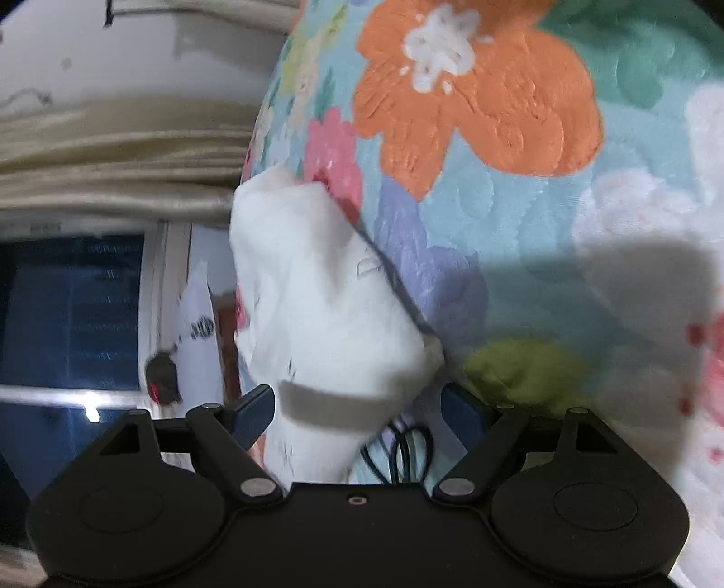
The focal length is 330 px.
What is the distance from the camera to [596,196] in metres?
0.068

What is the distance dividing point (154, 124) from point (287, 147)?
99.1 cm

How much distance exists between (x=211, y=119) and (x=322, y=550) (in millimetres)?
1364

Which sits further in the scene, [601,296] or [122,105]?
[122,105]

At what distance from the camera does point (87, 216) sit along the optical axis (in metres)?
0.955

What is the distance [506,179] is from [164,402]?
93.9 cm

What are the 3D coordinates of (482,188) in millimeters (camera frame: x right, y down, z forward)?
(46, -47, 112)

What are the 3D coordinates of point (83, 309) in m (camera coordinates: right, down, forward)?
(-1.171, -0.029, 1.110)

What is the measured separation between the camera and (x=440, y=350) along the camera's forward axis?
0.448 ft

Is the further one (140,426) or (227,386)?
(227,386)

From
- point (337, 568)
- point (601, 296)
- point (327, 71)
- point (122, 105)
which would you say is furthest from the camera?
point (122, 105)

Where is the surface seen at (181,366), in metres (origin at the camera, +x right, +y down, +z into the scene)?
(-0.444, 0.129, 0.778)

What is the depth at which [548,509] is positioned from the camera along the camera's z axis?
4.4cm

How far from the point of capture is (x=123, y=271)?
4.054 ft

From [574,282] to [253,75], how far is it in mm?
1467

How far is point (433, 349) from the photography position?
136 millimetres

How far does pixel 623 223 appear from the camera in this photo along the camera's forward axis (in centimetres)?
6.0

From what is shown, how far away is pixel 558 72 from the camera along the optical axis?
0.227 feet

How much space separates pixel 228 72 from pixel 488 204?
1.430 meters

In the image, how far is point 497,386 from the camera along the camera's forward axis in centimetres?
11.4

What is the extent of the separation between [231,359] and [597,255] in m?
0.827

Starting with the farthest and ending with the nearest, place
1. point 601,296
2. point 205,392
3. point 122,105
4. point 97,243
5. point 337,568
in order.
point 97,243
point 122,105
point 205,392
point 601,296
point 337,568
